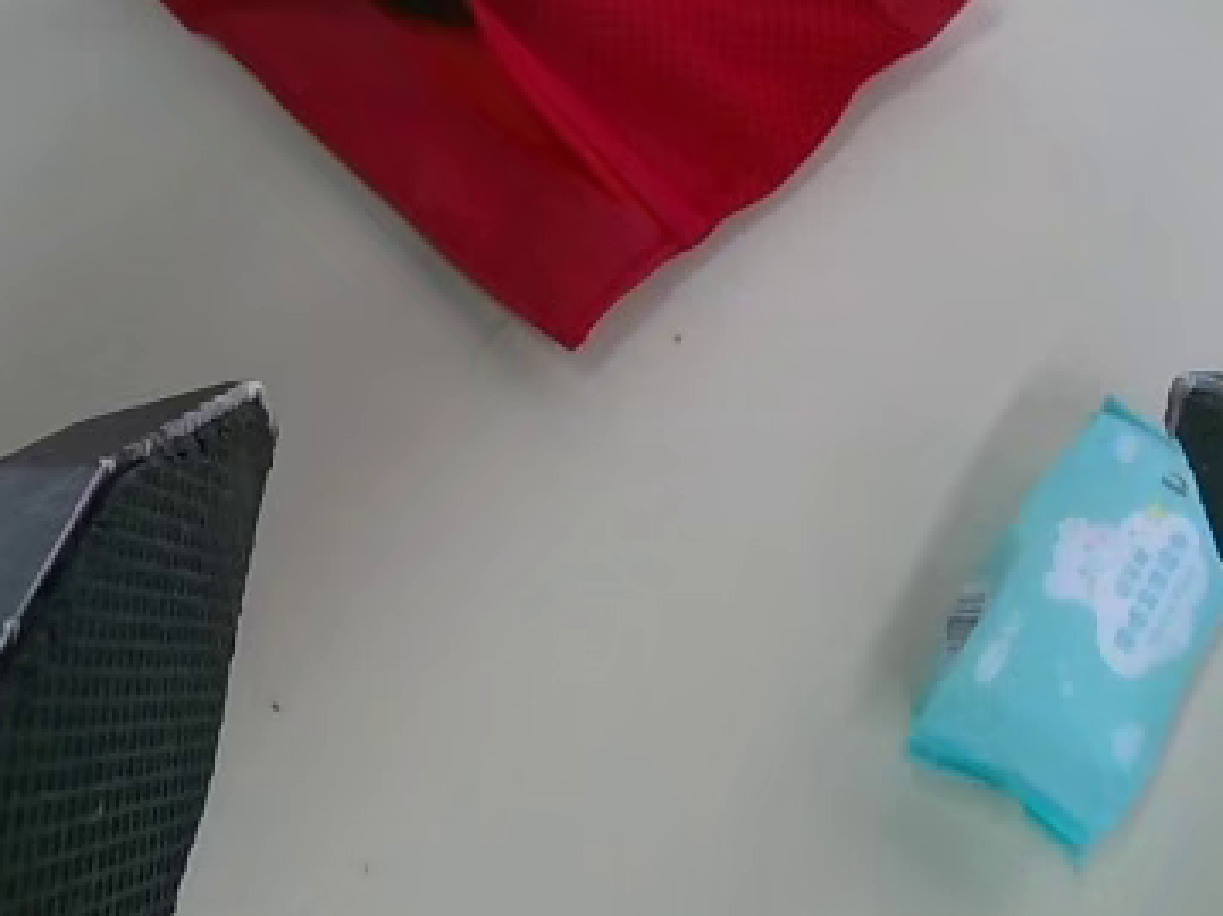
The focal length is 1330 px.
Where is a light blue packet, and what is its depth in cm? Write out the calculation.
Location: (1095, 611)
Opposite edges: (988, 561), (1188, 684)
Apparent span = sqrt((1188 - 988)**2 + (684 - 561)**2) = 235 px
Actual span ~ 4.4 cm
Depth = focal length * actual span / apparent span = 1330 * 4.4 / 235 = 24.9 cm
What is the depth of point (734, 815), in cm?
25.4
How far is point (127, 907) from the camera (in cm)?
7.2
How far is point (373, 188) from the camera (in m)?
0.31
